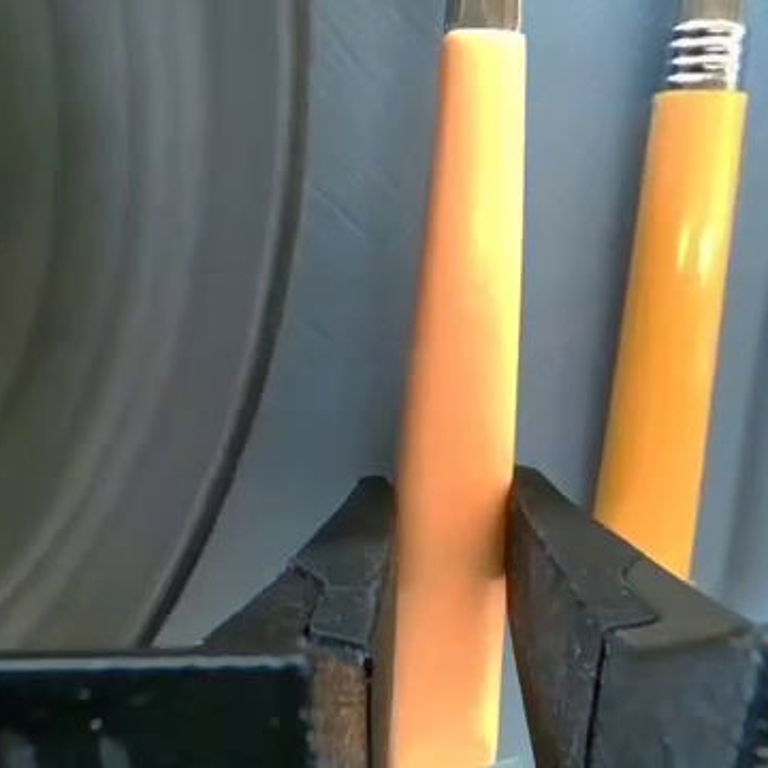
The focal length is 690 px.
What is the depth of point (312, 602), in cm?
6.5
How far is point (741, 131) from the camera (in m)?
0.10
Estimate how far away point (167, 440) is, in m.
0.11
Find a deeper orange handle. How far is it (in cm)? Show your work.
Position in the image: (675, 291)
Endpoints: (624, 324), (717, 335)
Apparent size = √((717 - 624)² + (335 - 324)²) = 94 px
Actual size ≈ 1.5 cm
Distance from the camera = focal length × actual size / apparent size = 690 × 1.5 / 94 = 11.0 cm
